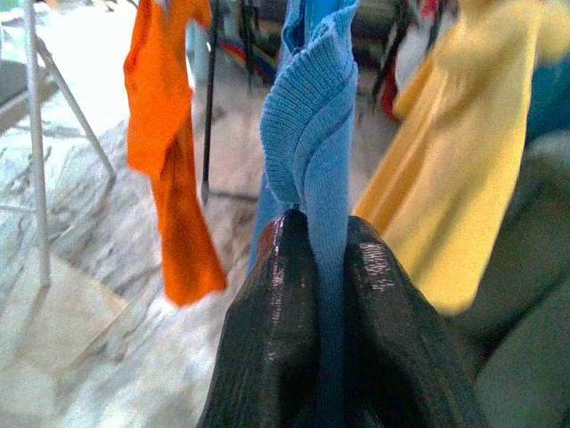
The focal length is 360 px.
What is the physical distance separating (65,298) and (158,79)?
0.670m

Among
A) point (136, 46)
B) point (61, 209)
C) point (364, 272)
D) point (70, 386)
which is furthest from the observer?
point (61, 209)

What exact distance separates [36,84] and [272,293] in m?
0.897

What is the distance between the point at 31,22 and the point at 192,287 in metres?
0.624

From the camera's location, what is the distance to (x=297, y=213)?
0.078 meters

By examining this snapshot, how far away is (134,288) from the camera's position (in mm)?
878

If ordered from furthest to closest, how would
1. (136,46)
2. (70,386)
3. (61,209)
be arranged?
(61,209) → (70,386) → (136,46)

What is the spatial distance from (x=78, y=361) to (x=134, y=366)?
0.118m

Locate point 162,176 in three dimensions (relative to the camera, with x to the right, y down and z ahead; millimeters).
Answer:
(-157, -44, 464)

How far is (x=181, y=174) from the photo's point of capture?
0.475 meters

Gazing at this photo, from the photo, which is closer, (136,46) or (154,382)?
(136,46)

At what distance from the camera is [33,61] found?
72.7 centimetres

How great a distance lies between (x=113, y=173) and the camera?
3.658 feet

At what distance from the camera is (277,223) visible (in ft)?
0.250

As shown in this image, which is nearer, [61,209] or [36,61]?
[36,61]

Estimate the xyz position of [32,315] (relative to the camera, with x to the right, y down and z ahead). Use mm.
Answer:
(-570, 237, 815)

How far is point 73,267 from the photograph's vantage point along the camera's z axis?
0.900 meters

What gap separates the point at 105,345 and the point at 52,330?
129mm

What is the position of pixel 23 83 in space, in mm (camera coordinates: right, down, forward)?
(-549, -267, 759)

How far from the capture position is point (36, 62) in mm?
735

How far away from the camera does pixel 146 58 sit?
40.8 centimetres

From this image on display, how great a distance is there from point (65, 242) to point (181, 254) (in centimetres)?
60.3

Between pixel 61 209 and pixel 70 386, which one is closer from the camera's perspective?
pixel 70 386
